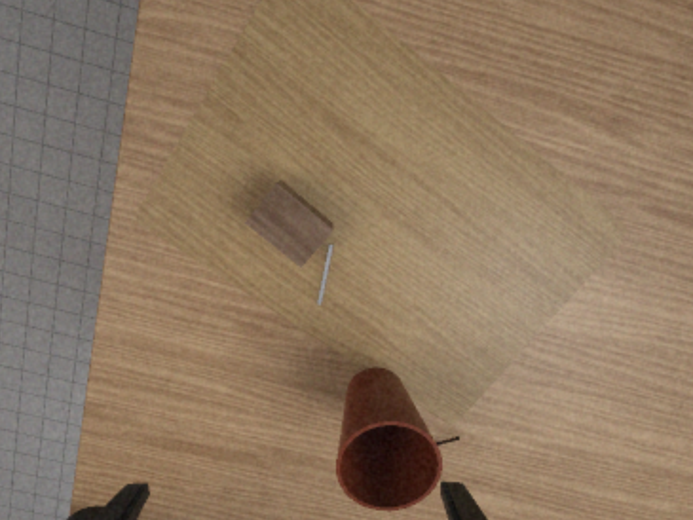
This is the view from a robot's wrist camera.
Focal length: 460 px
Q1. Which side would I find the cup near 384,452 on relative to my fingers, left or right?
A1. Should be right.

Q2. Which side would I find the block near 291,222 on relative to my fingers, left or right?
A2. Should be left.

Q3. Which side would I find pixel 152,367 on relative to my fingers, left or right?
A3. Should be left.

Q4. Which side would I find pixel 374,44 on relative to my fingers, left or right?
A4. Should be right.

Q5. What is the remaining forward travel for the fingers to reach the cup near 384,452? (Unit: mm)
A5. Around 209mm to go.

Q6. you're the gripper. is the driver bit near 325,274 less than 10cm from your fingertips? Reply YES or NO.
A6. NO

